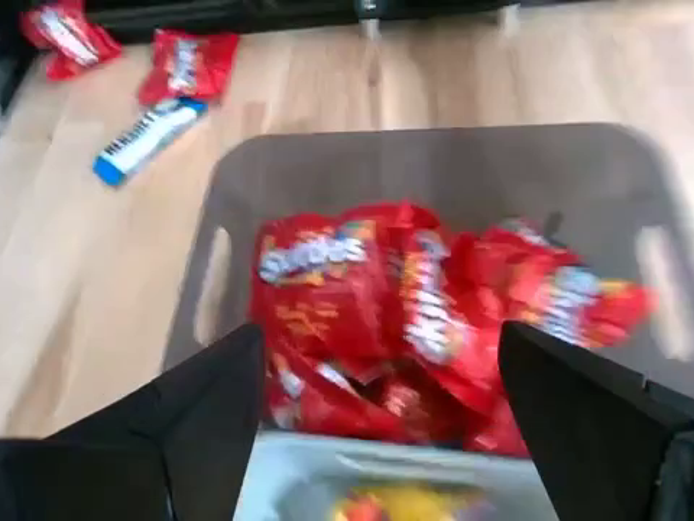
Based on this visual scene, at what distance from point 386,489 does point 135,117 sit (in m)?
0.33

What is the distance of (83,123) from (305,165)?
0.25 metres

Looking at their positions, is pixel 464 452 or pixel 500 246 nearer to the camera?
pixel 464 452

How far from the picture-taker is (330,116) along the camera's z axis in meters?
0.34

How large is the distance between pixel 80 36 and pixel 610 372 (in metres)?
0.46

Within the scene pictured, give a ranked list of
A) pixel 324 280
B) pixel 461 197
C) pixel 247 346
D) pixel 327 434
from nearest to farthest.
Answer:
pixel 247 346 → pixel 327 434 → pixel 324 280 → pixel 461 197

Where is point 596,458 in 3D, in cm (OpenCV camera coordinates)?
(3.8, 3.0, 7.2)

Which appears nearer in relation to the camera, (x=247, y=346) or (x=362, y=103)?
(x=247, y=346)

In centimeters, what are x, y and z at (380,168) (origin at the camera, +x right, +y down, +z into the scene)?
(1.7, -4.5, 23.2)

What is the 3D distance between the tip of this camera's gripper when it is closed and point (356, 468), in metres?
0.09

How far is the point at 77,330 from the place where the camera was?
0.28m

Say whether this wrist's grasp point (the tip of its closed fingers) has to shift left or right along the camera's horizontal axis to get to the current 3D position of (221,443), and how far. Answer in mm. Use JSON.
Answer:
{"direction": "left", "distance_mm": 31}

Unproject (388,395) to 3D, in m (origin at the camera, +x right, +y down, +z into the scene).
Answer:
(0.016, 0.054, 0.186)

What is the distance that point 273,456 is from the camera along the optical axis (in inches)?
6.43

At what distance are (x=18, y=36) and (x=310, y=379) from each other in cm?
43.3

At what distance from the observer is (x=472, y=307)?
19.1cm

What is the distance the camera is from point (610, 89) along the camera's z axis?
320mm

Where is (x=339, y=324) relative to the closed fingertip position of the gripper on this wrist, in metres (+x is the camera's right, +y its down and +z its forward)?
(-0.013, 0.008, 0.087)

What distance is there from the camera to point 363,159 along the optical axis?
0.751 ft

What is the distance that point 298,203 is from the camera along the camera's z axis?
0.807ft

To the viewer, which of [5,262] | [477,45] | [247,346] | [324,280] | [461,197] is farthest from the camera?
[477,45]

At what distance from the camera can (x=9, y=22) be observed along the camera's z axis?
39.7cm

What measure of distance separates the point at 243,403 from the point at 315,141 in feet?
0.52

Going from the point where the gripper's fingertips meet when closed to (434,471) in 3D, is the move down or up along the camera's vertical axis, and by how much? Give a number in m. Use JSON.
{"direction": "down", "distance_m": 0.059}

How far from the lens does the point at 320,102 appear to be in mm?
349

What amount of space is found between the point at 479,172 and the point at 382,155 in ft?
0.16

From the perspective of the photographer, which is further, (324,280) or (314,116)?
(314,116)
